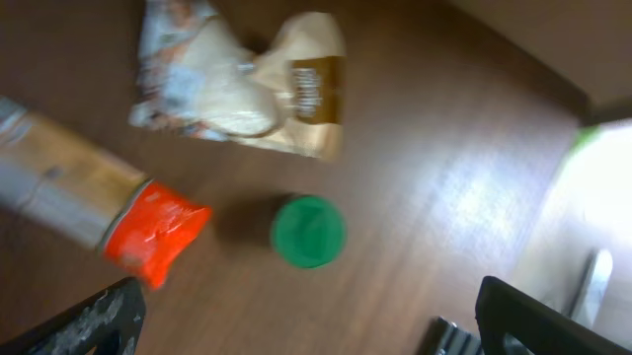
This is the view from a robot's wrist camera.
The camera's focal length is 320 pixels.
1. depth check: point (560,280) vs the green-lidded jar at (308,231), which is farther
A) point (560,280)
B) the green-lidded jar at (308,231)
A
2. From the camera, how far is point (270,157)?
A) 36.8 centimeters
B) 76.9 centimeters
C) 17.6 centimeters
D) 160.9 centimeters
A
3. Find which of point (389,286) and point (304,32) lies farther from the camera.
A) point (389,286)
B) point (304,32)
A
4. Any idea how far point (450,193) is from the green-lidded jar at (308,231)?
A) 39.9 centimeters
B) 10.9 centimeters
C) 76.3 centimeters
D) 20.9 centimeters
D
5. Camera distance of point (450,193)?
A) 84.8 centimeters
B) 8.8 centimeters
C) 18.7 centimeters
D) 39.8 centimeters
D
